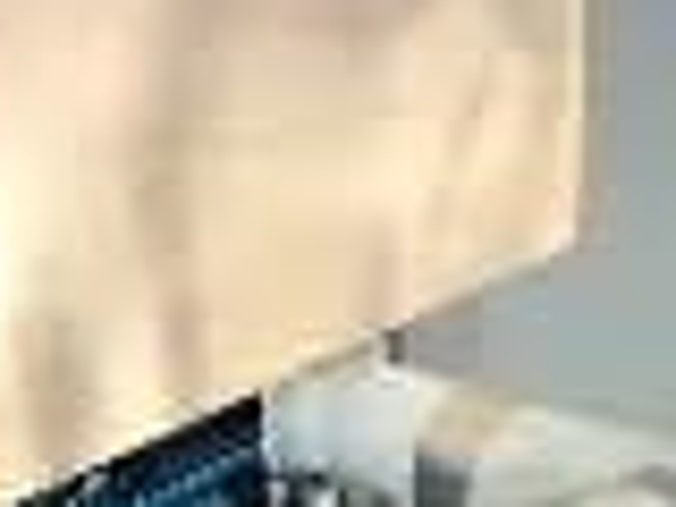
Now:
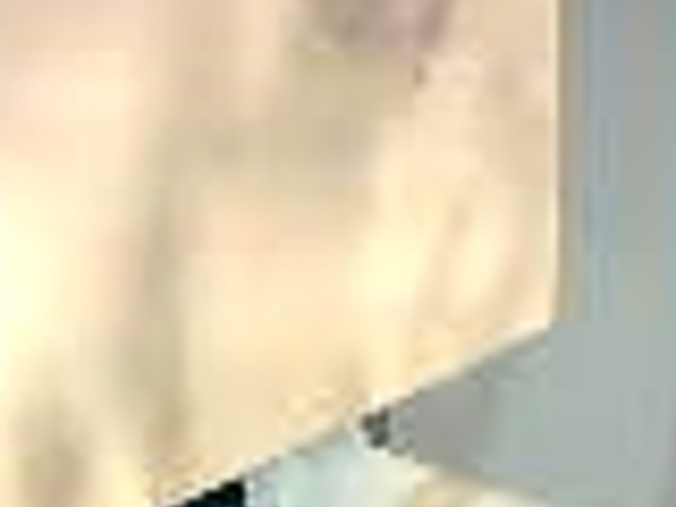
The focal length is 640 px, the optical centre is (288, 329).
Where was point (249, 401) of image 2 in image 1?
[263, 320]
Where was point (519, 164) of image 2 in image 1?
[534, 93]
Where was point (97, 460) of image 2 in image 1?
[106, 386]
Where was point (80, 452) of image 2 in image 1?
[88, 378]
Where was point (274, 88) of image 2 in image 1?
[281, 7]
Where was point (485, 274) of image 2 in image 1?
[500, 204]
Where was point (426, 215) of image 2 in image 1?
[440, 141]
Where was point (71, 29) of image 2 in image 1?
out of view
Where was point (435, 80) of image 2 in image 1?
[447, 3]
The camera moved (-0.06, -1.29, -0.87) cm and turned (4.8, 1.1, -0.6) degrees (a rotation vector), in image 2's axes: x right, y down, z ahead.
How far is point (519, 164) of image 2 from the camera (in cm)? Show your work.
In image 1: (534, 93)
Lens distortion: too large to triangulate
Depth ~ 61.4 cm
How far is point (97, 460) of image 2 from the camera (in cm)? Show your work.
In image 1: (106, 386)
Lens distortion: small
Without the rotation = (106, 386) rotated by (-4.8, -1.1, 0.6) degrees = (90, 439)
Shift in y = 439 - 460 = -21 px
Pixels from centre = 439 - 329 = 110 px
Depth = (focal length * move down - pixels from centre * move ahead) / shift = (640 * (-1.29) - 110 * (-0.87)) / (-21) = (-825.6 - (-95.7)) / (-21) = -729.9 / (-21) = 34.8 cm
